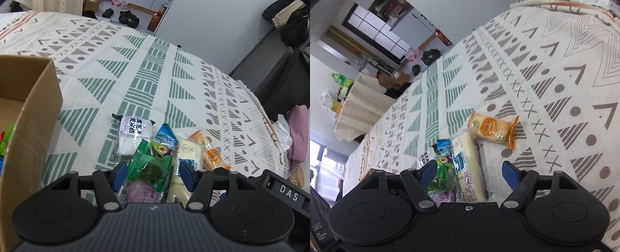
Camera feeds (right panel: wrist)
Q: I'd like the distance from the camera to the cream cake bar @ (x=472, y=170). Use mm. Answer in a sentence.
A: The depth of the cream cake bar @ (x=472, y=170) is 193 mm.
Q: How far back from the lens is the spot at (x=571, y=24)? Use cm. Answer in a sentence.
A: Seen from the camera, the spot at (x=571, y=24) lies at a depth of 16.8 cm.
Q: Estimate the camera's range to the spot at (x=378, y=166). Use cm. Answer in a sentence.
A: The estimated depth of the spot at (x=378, y=166) from the camera is 46.7 cm.
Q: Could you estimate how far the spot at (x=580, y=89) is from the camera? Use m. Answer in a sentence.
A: From the lens, the spot at (x=580, y=89) is about 0.158 m away.
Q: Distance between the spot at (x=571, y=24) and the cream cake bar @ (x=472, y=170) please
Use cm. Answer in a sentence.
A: The distance separating the spot at (x=571, y=24) and the cream cake bar @ (x=472, y=170) is roughly 32.1 cm.
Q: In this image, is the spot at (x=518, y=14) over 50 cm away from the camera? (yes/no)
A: No.
